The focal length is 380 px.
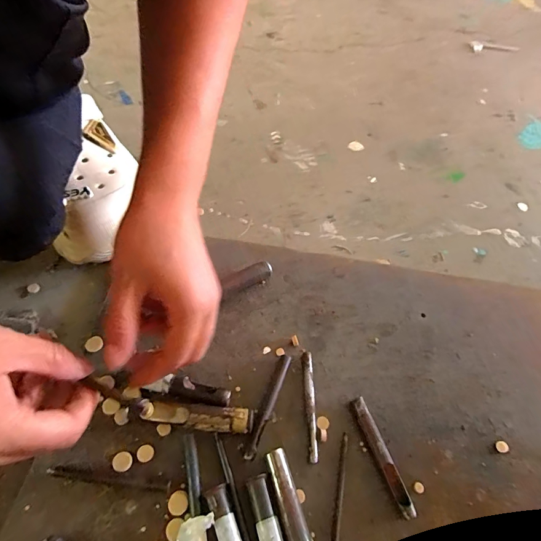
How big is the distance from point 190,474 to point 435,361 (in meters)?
0.225

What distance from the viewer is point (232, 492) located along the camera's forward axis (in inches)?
10.58

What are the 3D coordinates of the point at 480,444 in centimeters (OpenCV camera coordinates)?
(16.7, 13.8, 30.2)

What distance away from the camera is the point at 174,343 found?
24.8cm

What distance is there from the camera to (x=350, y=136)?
1.724 feet

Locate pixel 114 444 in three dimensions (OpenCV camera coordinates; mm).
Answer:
(-116, 130, 283)

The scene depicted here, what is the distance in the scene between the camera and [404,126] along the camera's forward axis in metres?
0.539

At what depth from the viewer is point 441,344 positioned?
1.149 ft

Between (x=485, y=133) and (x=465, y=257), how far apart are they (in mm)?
236

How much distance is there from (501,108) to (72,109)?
593 millimetres

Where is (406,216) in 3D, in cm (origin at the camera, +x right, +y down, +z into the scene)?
(16.0, -6.4, 44.8)

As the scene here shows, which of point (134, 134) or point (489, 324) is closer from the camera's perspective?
point (489, 324)

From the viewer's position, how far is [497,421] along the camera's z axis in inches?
12.32

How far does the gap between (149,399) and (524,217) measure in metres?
0.462

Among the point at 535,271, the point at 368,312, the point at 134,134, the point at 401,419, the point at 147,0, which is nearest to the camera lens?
the point at 147,0

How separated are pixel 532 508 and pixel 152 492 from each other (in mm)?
275

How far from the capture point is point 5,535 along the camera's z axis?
0.825 feet

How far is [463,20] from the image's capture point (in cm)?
73.6

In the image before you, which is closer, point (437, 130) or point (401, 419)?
point (401, 419)

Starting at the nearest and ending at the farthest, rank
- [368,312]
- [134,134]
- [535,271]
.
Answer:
[368,312] < [535,271] < [134,134]

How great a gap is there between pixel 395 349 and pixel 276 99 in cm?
39.6

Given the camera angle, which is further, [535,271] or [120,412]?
[535,271]

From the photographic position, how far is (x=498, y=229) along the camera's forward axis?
0.449 metres
